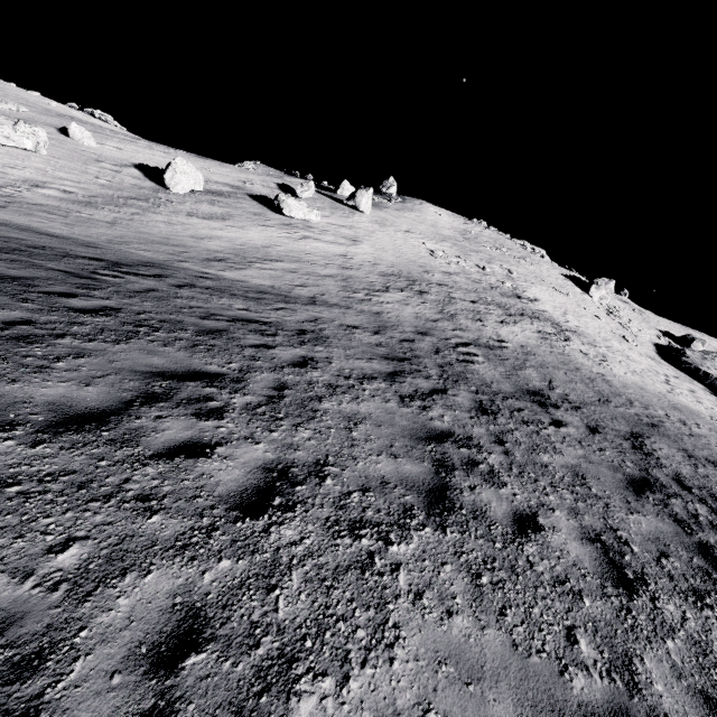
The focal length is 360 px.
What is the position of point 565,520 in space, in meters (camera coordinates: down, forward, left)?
(2.17, 4.82, -2.78)

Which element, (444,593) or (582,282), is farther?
(582,282)

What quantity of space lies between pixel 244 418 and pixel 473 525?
317cm

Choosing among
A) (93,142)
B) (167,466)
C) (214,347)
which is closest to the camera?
(167,466)

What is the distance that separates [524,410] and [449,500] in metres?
5.30

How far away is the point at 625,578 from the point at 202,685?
174 inches

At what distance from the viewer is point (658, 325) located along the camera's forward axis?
2083 inches

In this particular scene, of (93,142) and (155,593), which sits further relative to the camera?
(93,142)

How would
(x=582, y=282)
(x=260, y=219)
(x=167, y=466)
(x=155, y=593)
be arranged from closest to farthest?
1. (x=155, y=593)
2. (x=167, y=466)
3. (x=260, y=219)
4. (x=582, y=282)

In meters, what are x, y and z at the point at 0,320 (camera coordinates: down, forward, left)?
(-0.57, 5.46, 5.45)

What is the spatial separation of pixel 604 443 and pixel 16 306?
12.1m

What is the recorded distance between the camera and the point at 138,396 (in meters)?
4.64

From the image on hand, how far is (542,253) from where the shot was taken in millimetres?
58688

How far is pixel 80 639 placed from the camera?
6.81 ft

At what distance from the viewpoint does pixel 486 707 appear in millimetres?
2375

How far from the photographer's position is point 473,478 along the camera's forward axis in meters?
5.14

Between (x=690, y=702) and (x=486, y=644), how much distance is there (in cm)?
170

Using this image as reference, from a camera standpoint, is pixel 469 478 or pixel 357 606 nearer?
pixel 357 606

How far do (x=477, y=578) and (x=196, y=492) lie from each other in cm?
279

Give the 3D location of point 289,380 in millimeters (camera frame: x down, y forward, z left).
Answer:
(397, 6508, 1251)

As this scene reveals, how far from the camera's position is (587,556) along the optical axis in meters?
4.23

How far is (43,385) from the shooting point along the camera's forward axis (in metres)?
4.25

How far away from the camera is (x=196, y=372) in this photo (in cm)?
573
